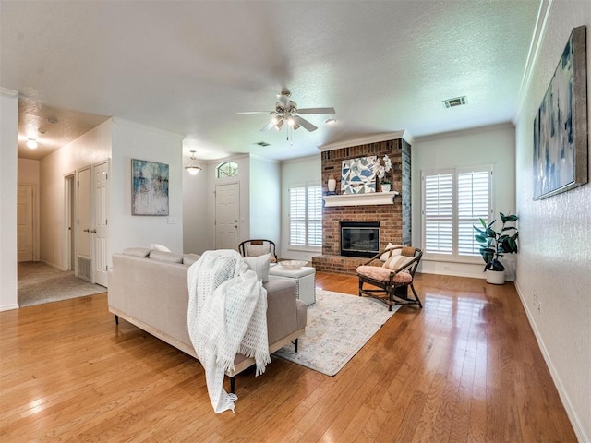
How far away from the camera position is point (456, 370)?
2.17 metres

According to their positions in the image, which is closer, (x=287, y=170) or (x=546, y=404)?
(x=546, y=404)

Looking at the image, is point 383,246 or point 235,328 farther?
point 383,246

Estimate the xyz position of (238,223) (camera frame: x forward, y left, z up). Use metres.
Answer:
(7.35, 1.47, -0.06)

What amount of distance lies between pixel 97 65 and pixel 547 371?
4.96 metres

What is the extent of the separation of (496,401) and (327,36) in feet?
10.2

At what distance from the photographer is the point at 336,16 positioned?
234cm

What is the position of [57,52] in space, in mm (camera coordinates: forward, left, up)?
(2795, 2340, 1667)

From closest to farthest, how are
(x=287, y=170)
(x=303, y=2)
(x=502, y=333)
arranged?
(x=303, y=2), (x=502, y=333), (x=287, y=170)

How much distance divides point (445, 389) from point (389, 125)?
14.3ft

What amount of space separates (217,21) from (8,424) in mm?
3085

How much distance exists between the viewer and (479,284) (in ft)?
15.8

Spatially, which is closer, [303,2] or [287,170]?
[303,2]

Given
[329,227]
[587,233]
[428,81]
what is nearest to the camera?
[587,233]

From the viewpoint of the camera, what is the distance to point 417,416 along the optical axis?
65.6 inches

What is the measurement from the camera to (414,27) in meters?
2.49

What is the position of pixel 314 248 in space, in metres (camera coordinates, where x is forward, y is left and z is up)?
(7.41, -0.49, -0.71)

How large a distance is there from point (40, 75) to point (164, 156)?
7.00 feet

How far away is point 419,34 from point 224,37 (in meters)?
1.77

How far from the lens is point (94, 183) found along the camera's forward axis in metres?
5.00

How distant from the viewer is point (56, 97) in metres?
3.79

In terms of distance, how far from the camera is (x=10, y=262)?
142 inches

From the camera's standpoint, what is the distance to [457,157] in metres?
5.48
